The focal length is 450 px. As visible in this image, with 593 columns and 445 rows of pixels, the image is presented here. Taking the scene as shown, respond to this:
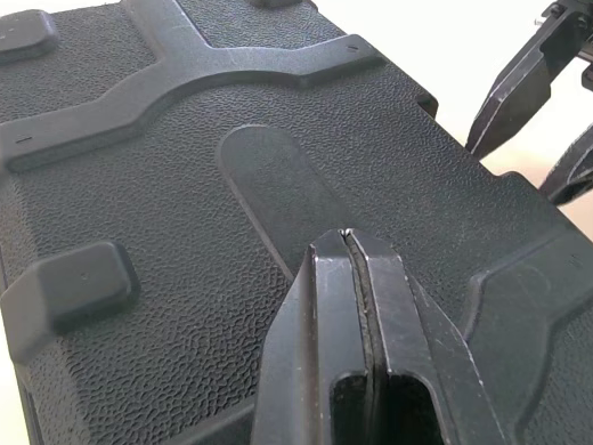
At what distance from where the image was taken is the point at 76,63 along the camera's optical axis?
14.9 centimetres

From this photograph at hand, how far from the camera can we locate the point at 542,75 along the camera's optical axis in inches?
7.00

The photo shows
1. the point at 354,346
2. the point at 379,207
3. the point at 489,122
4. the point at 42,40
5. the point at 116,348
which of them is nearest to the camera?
the point at 354,346

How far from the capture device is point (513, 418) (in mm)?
93

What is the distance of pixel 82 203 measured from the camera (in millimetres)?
116

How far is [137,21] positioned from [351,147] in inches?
3.69

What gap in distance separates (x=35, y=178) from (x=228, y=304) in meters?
0.063

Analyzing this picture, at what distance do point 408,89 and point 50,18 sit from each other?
0.427 ft

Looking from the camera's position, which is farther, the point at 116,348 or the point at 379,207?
the point at 379,207

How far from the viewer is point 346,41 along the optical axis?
0.167 meters

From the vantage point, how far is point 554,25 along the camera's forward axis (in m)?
0.173

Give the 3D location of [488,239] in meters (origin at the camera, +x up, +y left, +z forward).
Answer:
(-0.005, -0.053, 0.122)

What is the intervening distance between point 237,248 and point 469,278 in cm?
5.9

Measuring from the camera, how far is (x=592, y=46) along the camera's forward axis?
0.570 ft

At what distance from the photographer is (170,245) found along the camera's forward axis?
11.1 cm

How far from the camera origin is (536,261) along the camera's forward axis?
0.118 m

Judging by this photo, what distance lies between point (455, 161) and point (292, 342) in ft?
0.319

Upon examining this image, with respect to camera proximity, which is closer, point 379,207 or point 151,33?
point 379,207

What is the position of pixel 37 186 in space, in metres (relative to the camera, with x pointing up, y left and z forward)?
(0.009, 0.068, 0.118)

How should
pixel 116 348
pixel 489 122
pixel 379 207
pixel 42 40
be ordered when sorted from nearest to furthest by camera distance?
pixel 116 348, pixel 379 207, pixel 42 40, pixel 489 122

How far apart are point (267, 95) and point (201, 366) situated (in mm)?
89

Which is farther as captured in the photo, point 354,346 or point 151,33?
point 151,33

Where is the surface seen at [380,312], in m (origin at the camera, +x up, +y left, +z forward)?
(-0.013, -0.012, 0.066)
